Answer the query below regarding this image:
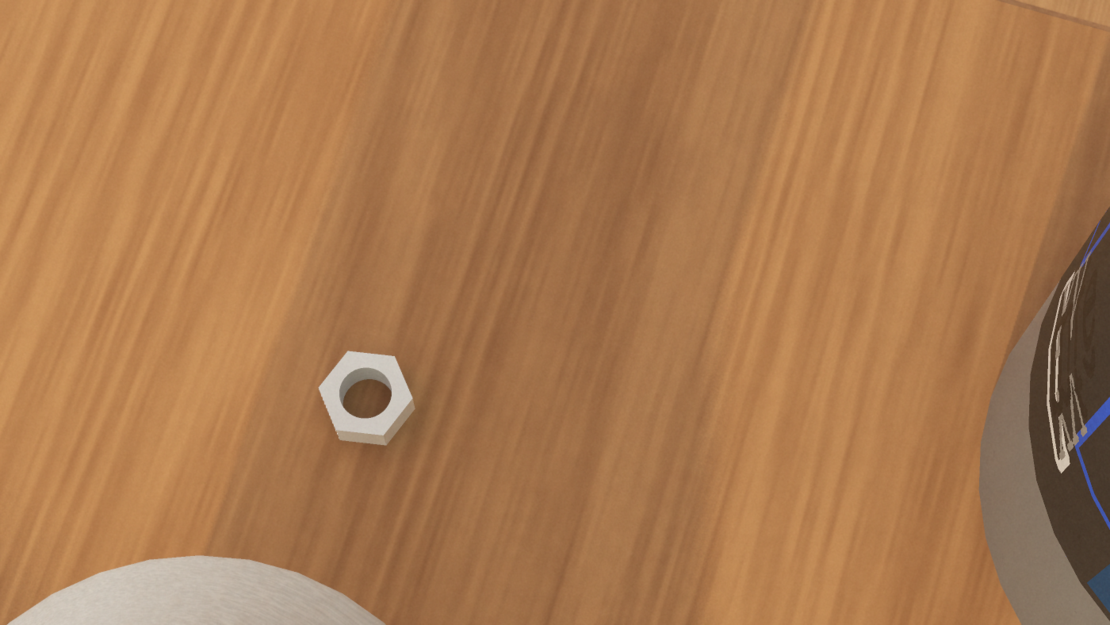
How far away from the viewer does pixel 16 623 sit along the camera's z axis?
242 millimetres

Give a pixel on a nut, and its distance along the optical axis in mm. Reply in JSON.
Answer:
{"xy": [355, 373], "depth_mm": 362}

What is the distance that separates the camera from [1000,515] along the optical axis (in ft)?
1.14

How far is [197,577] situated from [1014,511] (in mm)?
144

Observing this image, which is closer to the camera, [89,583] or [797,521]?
[89,583]

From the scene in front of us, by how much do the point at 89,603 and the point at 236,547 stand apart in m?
0.12

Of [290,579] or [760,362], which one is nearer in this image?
[290,579]

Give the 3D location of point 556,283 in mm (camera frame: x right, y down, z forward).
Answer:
(0, -5, 372)

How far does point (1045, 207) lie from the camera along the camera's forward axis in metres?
0.38

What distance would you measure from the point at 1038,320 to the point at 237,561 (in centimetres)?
14.3

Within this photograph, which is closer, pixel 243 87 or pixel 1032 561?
pixel 1032 561

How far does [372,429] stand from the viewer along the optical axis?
0.36 metres

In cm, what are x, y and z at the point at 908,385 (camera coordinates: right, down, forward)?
(5.6, 1.2, 36.7)

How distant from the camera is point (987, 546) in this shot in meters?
0.36

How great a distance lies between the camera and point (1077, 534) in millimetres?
310

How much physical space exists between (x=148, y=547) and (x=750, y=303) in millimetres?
103

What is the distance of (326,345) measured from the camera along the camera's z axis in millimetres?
369

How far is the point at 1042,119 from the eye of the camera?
0.38m
